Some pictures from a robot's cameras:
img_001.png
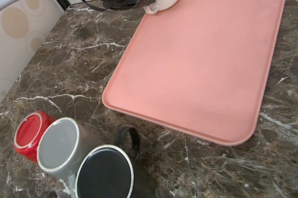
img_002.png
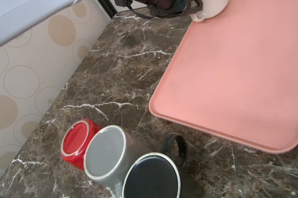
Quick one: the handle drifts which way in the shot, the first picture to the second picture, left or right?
right
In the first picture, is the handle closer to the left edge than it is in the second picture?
yes
